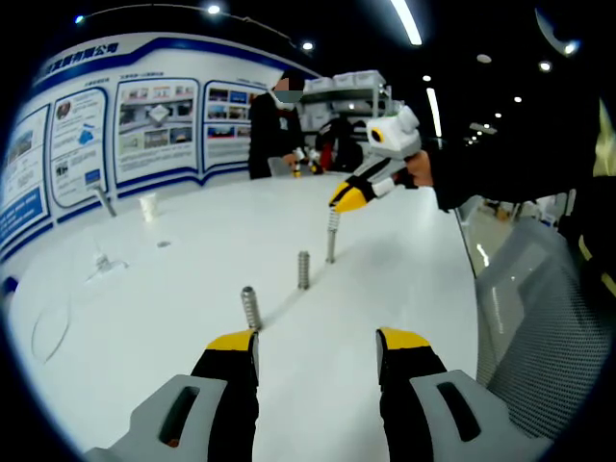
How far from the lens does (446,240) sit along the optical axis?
451 mm

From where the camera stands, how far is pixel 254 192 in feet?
2.91

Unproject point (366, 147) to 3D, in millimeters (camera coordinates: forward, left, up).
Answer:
(2344, -670, 1110)

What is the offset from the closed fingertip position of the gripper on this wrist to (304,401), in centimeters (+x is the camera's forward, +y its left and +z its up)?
(1.8, 1.1, -8.5)

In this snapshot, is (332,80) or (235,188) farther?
(332,80)

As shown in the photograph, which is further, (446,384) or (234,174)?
(234,174)

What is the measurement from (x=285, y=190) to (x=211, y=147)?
1.61 meters

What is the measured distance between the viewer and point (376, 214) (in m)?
0.62

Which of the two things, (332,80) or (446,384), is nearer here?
(446,384)

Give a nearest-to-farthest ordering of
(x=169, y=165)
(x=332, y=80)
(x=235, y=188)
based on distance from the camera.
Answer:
(x=235, y=188) < (x=169, y=165) < (x=332, y=80)

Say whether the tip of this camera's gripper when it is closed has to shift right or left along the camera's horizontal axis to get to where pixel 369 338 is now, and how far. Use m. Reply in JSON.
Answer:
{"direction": "right", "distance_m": 0.059}

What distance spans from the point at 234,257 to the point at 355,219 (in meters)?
0.35

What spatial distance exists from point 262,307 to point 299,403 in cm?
13.6

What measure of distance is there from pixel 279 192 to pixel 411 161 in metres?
0.69

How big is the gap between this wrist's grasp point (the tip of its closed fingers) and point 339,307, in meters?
0.14

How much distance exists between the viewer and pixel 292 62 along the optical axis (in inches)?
90.45

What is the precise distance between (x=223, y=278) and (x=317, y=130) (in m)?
2.63

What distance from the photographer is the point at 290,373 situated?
0.525ft

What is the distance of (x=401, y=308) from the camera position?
242mm

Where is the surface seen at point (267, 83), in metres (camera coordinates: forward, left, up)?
(2.149, 0.622, 2.067)

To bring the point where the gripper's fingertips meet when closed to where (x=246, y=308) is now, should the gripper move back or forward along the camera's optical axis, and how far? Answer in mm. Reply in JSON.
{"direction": "forward", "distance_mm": 74}

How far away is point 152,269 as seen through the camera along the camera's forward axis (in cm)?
29.4

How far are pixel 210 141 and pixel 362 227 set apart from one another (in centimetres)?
213.0

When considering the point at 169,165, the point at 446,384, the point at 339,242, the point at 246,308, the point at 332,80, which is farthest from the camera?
the point at 332,80

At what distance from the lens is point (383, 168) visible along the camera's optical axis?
0.29 meters

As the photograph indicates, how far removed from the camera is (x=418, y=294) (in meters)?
0.27

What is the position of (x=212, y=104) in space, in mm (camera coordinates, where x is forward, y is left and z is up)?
(1704, 1110, 1448)
